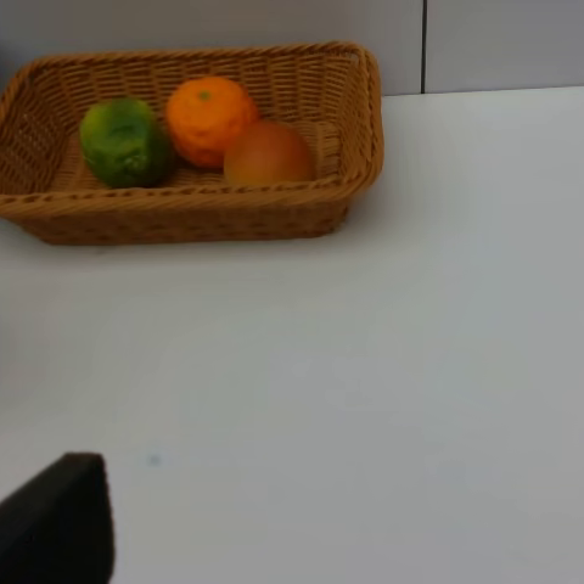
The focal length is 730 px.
Question: At which pixel can you see the can, and how far away, in centimeters?
Answer: not in the image

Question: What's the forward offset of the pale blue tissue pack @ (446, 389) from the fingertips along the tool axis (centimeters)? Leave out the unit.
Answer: no pale blue tissue pack in view

